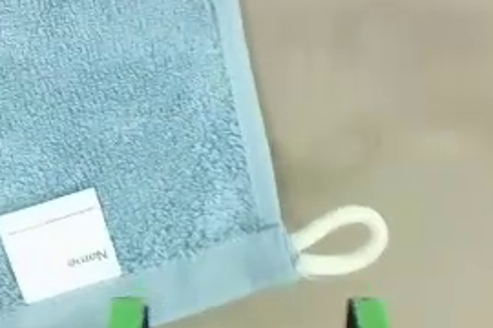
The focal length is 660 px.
Query: Must the white name label go left or right to be in the horizontal centre of the picture?
A: left
B: right
Result: B
Query: Is a gripper opening of 3 in too small to fit around the white name label?
A: No
B: Yes
Result: A
